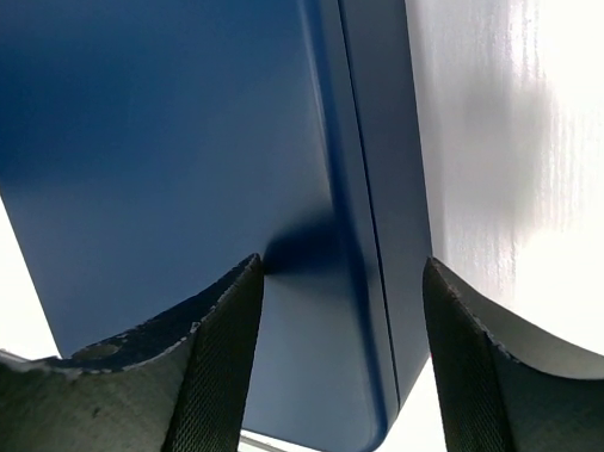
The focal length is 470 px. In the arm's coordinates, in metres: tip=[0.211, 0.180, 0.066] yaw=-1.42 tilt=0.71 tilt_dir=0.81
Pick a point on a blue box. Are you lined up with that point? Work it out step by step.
Blue box: at (191, 103)
Going straight down, the gripper lands at: (342, 265)
Error right in the picture ~ -0.045 m
Error up in the picture ~ 0.050 m
Picture right, in the arm's axes = (cos(yaw), sin(yaw)) = (cos(-1.42), sin(-1.42)) = (0.150, -0.989)
Picture up, in the arm's axes = (-sin(yaw), cos(yaw)) = (0.989, 0.150)
Move = error right * picture right + error up * picture up = -0.045 * (0.150, -0.989) + 0.050 * (0.989, 0.150) = (0.043, 0.052) m
Target = tip + move = (0.211, 0.180) + (0.043, 0.052) = (0.254, 0.232) m
Distance to move = sqrt(0.043**2 + 0.052**2) = 0.067 m
Lined up (within 0.02 m)? 0.067 >= 0.02, so no
